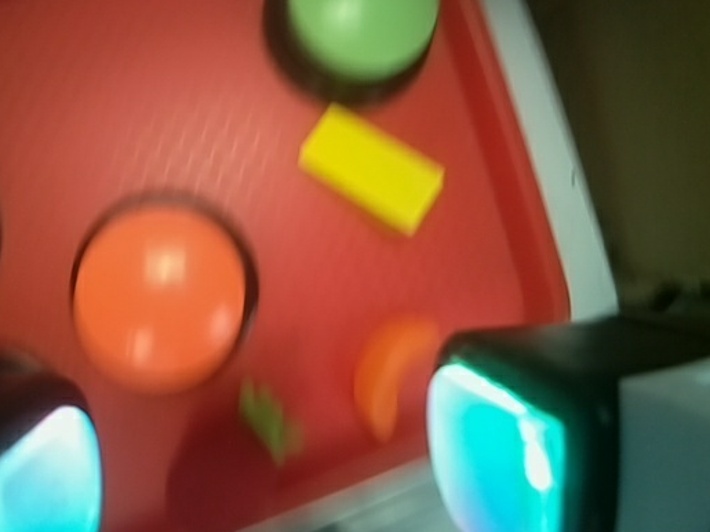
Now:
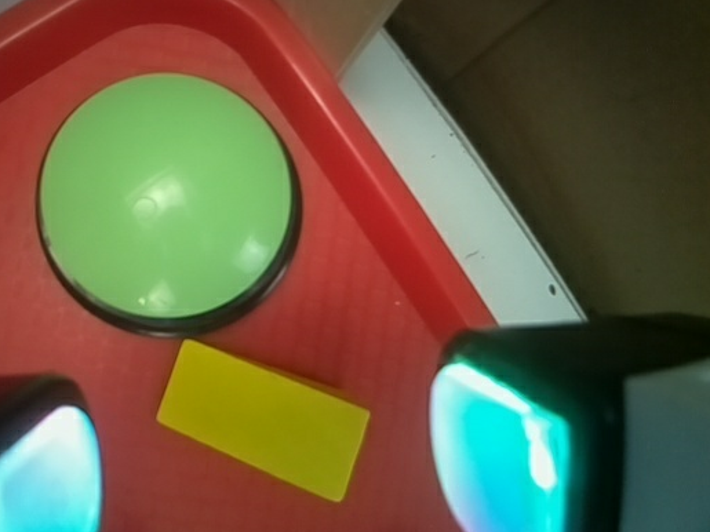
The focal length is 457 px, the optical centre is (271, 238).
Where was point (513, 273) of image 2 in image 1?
[550, 153]
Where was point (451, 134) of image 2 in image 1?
[532, 45]
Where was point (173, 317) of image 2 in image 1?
[346, 66]
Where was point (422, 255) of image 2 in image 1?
[497, 101]
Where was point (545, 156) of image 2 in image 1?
[593, 76]
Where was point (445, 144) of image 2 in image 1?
[527, 50]
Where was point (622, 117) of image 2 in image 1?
[648, 48]
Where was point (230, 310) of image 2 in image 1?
[373, 85]
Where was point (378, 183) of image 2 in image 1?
[481, 46]
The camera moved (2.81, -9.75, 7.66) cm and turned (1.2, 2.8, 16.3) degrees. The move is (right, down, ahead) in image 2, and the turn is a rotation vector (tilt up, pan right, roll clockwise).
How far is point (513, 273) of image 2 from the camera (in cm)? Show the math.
In image 1: (550, 153)
Lens distortion: too large to triangulate
Estimated depth ≈ 18.1 cm
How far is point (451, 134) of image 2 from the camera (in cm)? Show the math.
In image 1: (532, 45)
Lens distortion: too large to triangulate
Estimated depth ≈ 18.0 cm
